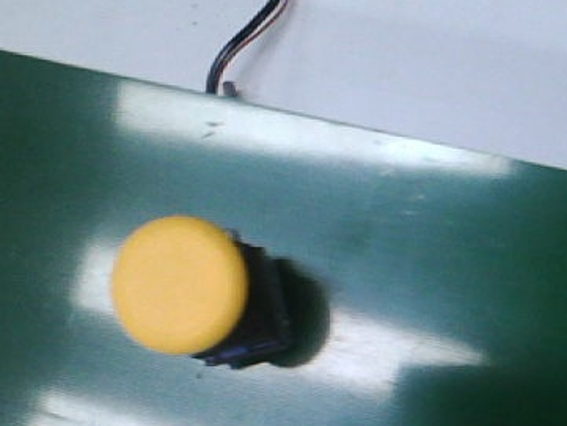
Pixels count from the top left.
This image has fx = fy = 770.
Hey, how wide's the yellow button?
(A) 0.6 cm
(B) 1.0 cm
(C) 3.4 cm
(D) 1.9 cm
C
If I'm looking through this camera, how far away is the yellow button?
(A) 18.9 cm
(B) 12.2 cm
A
